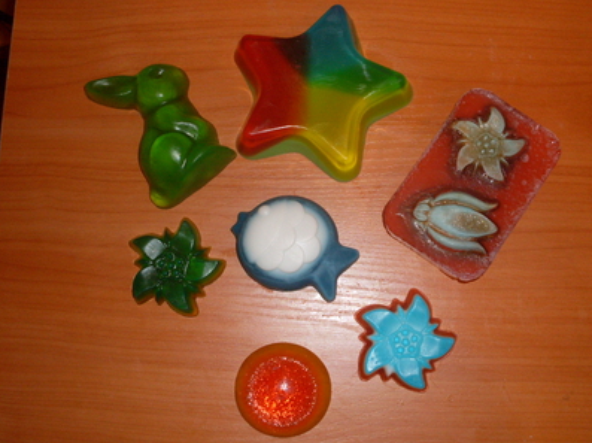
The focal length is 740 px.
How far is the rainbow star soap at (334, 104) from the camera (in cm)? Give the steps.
Opposite edges: (252, 92), (412, 92)
True size ≈ 8.9 cm
Size in pixels = 412 - 252 = 160 px
Depth = focal length · true size / size in pixels = 740 · 8.9 / 160 = 41.2 cm
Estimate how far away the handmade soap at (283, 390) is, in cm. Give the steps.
Opposite edges: (234, 389), (331, 389)
True size ≈ 5.1 cm
Size in pixels = 331 - 234 = 97 px
Depth = focal length · true size / size in pixels = 740 · 5.1 / 97 = 38.9 cm
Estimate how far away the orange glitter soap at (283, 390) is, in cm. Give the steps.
Opposite edges: (234, 390), (331, 390)
True size ≈ 5.1 cm
Size in pixels = 331 - 234 = 97 px
Depth = focal length · true size / size in pixels = 740 · 5.1 / 97 = 38.9 cm
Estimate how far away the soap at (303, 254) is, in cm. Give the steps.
Opposite edges: (235, 250), (357, 250)
True size ≈ 6.6 cm
Size in pixels = 357 - 235 = 122 px
Depth = focal length · true size / size in pixels = 740 · 6.6 / 122 = 40.0 cm
